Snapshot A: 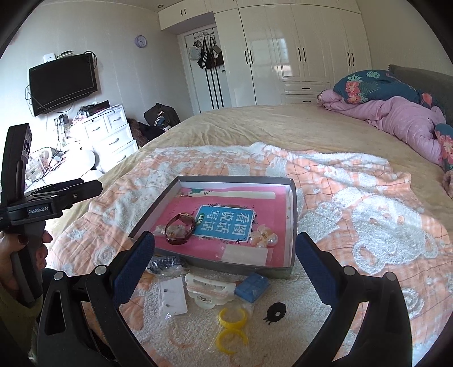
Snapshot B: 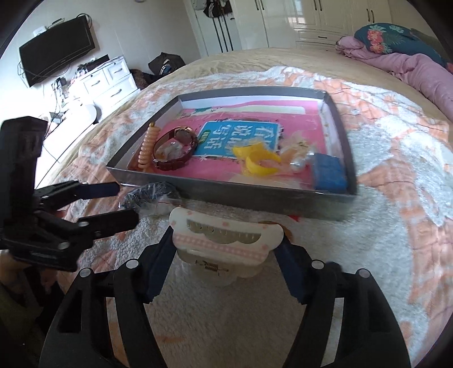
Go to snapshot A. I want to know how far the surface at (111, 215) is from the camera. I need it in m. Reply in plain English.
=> About 0.43 m.
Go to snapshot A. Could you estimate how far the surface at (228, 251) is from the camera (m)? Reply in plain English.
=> I'd estimate 0.27 m.
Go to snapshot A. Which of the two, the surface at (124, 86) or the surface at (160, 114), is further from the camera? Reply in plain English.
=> The surface at (160, 114) lies farther out.
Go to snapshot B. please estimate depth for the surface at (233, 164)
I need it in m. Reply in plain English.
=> 0.21 m or so.
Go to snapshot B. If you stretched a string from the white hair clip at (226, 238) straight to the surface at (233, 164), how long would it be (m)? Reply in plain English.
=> My estimate is 0.12 m.
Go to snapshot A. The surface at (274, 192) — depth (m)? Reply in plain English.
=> Around 0.40 m.
